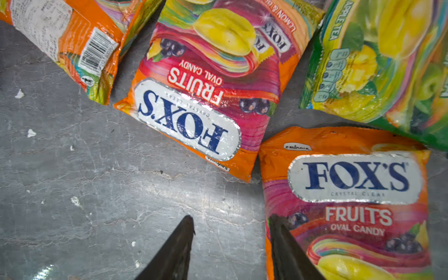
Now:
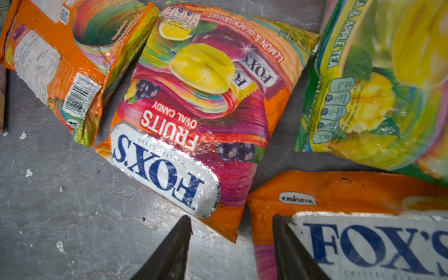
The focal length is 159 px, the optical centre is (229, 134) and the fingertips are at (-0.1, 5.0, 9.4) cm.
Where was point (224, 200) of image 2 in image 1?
[244, 145]
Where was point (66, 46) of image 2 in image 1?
out of view
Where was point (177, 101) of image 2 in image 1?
[204, 60]
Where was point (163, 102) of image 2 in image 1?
[189, 60]
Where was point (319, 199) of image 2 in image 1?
[313, 147]
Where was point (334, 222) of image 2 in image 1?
[326, 161]
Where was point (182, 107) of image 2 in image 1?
[208, 65]
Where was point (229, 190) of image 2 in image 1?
[248, 137]
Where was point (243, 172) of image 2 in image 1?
[260, 122]
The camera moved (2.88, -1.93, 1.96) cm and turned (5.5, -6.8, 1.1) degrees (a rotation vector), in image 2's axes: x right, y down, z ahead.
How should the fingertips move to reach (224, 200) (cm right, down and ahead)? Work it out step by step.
Same point in image 1: (244, 145)
Lens distortion: small
Corrected for the turn = (244, 145) rotated by (-5.5, 6.8, -1.1) degrees = (264, 160)
Disparity in x = 264 - 224 = 40 px
Pixels from centre = 264 - 229 = 35 px
Depth = (focal length * move right - pixels from centre * move ahead) / disparity = (159 * 2.88 - 35 * 1.96) / 40 = (457.92 - 68.6) / 40 = 389.32 / 40 = 9.7 cm
Right of the camera ≈ -0.3 cm
Down from the camera ≈ 3.8 cm
From the fingertips = (right, down, depth) - fingertips = (-0.3, 3.8, 9.7) - (-0.1, 5.0, 9.4) = (-0.2, -1.2, 0.3) cm
Would the fingertips close on that exact spot? maybe
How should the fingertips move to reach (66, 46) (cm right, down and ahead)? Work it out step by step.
Same point in image 1: out of view, so can't triangulate
Depth ≈ 13.4 cm
Right of the camera ≈ -13.8 cm
Down from the camera ≈ -7.0 cm
From the fingertips = (right, down, depth) - fingertips = (-13.8, -7.0, 13.4) - (-0.1, 5.0, 9.4) = (-13.7, -12.0, 4.0) cm
Would the fingertips close on that exact spot? no
